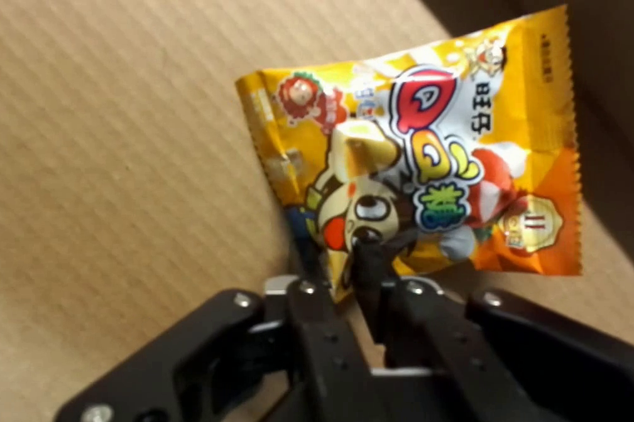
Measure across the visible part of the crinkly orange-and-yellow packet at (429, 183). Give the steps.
Actual size ~ 7.4 cm
Edges: (402, 51), (447, 265)
Size in pixels = sqrt((447 - 402)**2 + (265 - 51)**2) = 219 px
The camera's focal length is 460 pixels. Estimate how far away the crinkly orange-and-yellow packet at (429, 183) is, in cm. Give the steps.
Distance = focal length * actual size / size in pixels = 460 * 7.4 / 219 = 15.5 cm
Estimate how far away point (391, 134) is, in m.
0.148
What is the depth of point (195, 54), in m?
0.167
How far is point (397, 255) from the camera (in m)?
0.160
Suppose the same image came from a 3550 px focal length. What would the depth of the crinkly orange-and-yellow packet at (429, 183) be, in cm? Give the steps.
Distance = focal length * actual size / size in pixels = 3550 * 7.4 / 219 = 120.0 cm
